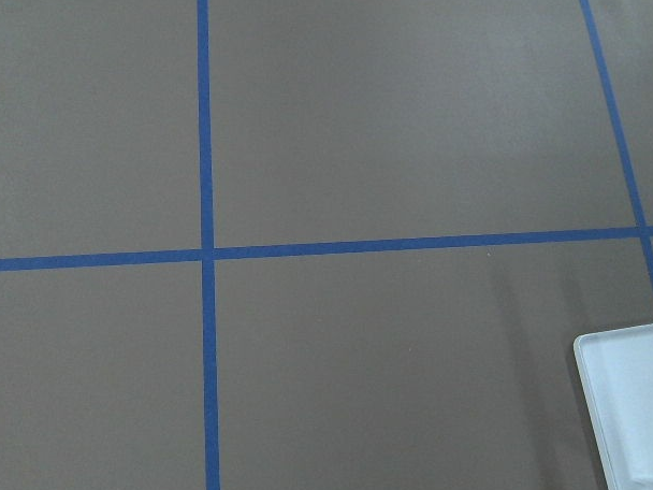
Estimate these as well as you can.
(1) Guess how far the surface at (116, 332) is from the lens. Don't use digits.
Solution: Fifteen inches.
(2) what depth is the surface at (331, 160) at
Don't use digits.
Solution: Eighteen inches.
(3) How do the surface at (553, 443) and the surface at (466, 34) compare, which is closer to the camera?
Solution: The surface at (553, 443).
